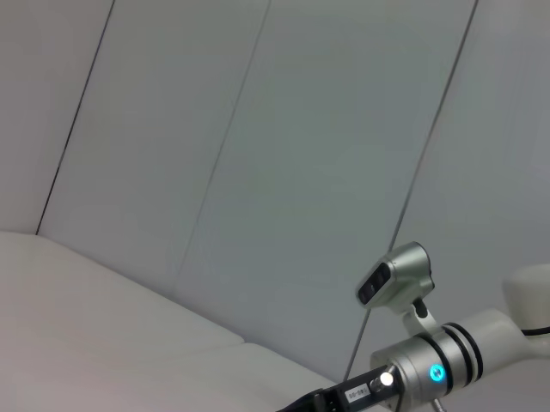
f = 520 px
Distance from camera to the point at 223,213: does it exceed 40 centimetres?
Yes
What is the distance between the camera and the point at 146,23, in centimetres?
Roughly 116.4 centimetres
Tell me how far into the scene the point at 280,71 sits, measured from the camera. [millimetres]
Roughly 1023 millimetres
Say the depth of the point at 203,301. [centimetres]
Roughly 103.0 centimetres
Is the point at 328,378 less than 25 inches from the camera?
No
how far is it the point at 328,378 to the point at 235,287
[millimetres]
Roughly 241 millimetres
